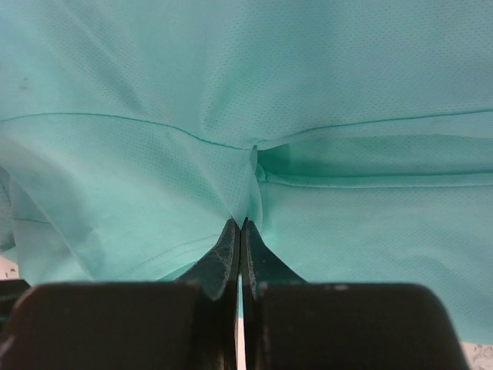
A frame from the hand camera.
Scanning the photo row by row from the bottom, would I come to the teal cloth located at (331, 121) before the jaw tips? no
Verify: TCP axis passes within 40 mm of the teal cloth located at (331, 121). no
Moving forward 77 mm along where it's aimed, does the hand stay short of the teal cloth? no
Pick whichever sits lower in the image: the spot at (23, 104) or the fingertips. the fingertips
